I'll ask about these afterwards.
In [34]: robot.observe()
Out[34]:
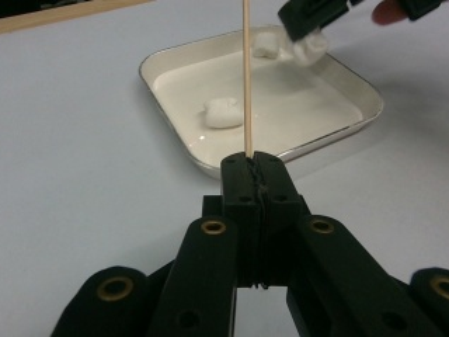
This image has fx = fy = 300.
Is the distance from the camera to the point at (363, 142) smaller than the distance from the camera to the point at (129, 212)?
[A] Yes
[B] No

B

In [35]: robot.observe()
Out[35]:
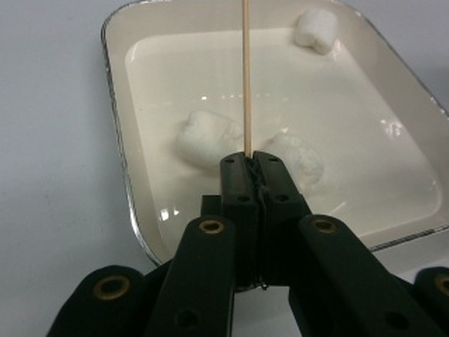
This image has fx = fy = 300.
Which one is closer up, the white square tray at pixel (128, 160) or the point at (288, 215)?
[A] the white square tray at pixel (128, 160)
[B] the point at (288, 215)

B

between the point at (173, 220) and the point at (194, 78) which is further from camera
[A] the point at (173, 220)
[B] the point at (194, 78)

B

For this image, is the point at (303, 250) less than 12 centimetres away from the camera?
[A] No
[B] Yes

B

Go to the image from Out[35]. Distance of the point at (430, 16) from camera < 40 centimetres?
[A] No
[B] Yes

B

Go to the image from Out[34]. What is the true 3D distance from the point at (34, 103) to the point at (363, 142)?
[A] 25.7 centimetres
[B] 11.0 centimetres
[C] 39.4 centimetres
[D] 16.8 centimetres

A

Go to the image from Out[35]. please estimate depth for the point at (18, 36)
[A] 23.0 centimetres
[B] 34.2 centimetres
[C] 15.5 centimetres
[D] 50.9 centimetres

C

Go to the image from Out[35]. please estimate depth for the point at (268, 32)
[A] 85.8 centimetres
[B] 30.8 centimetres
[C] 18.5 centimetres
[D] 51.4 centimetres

C

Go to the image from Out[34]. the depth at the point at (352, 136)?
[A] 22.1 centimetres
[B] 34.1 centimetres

A

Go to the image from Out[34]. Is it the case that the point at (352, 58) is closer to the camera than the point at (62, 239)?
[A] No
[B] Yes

A

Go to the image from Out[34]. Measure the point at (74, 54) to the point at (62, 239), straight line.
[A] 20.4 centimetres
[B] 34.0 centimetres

A

